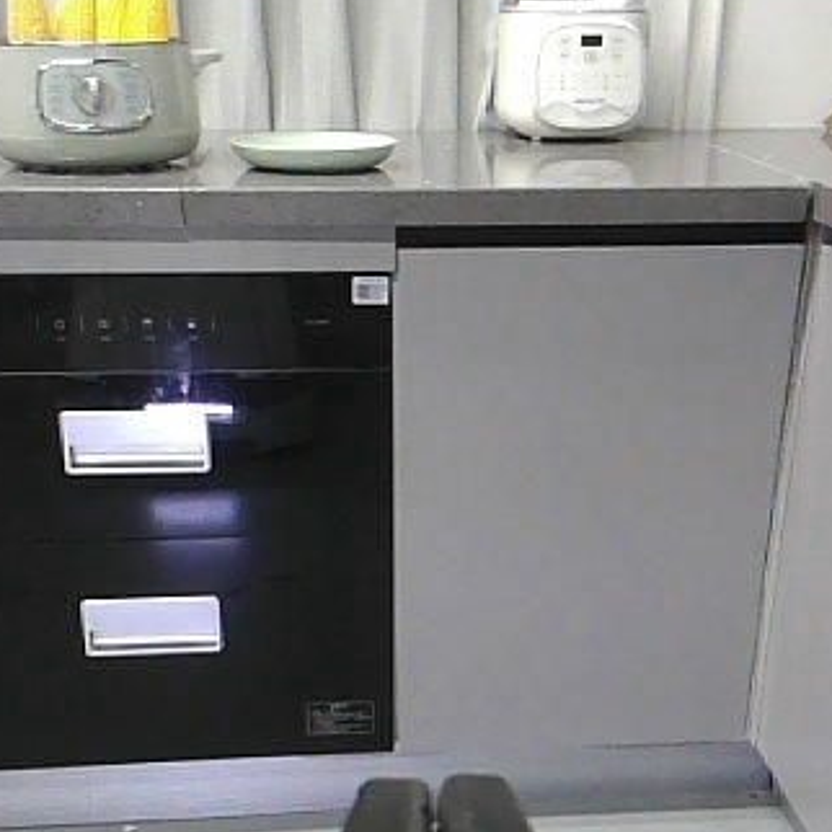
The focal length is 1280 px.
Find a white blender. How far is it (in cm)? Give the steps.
Pixel: (572, 42)
Edges: (497, 55), (644, 55)
Size in pixels = 644 - 497 = 147 px
Actual size: about 20.6 cm
Depth = focal length * actual size / size in pixels = 1280 * 20.6 / 147 = 179.4 cm
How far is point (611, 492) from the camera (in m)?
1.537
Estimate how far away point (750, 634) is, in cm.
162.8
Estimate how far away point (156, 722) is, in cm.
162.3
